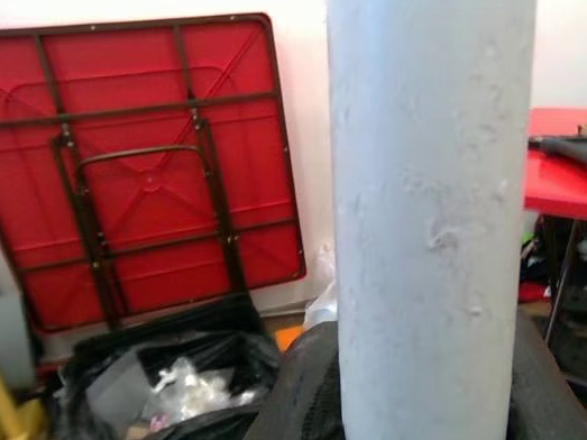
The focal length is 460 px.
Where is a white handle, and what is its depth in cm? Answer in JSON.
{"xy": [431, 219], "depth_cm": 5.3}
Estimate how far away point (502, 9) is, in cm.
4.7
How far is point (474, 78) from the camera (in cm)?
4.9
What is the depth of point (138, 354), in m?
1.104
